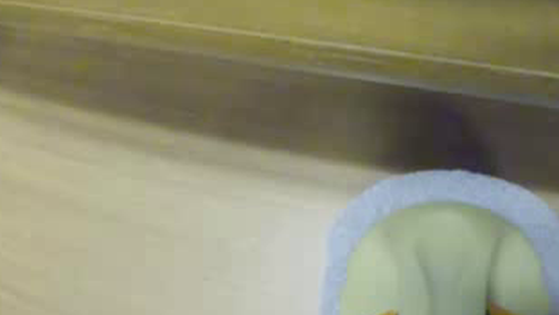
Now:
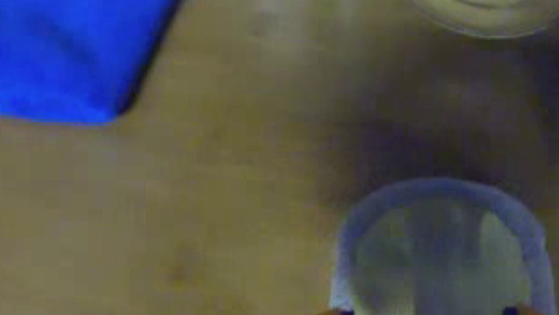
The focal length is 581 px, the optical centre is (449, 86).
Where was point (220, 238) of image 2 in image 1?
out of view
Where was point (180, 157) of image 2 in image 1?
out of view
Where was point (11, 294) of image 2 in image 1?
out of view
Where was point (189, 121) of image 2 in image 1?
out of view
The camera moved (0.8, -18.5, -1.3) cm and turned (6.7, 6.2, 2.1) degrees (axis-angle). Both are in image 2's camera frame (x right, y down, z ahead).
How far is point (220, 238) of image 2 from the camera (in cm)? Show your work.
Same point in image 1: out of view, so can't triangulate
Depth by eye ≈ 19.5 cm
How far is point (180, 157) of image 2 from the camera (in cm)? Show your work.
Same point in image 1: out of view, so can't triangulate
Depth by eye ≈ 21.2 cm
